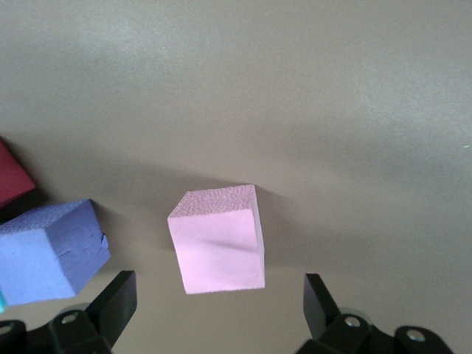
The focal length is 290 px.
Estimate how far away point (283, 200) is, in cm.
24.9
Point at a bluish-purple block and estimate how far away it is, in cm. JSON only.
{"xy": [54, 246], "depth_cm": 21.6}
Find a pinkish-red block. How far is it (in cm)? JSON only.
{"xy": [15, 182], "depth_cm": 24.8}
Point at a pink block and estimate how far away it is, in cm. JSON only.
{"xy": [215, 228], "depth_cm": 19.6}
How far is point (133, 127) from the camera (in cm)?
24.1
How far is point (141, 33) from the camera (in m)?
0.219
